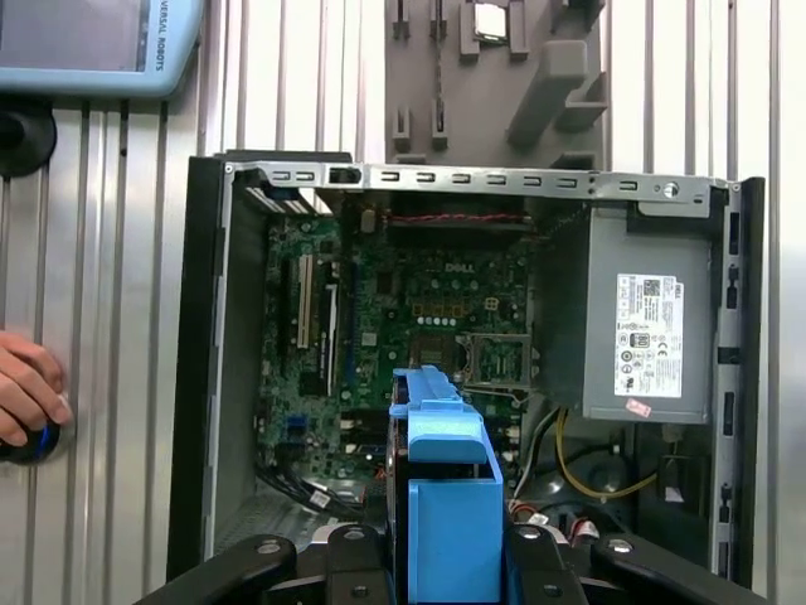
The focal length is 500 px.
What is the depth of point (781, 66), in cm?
47.9
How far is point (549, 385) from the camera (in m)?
0.40
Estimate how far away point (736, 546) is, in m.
0.30
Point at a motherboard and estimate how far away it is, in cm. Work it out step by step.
Position in the image: (362, 303)
Opposite edges: (264, 338), (534, 355)
Span in pixels = √((534 − 264)² + (355 − 338)²) = 271 px
Physical span ≈ 24.6 cm
Distance = focal length × physical span / span in pixels = 500 × 24.6 / 271 = 45.4 cm
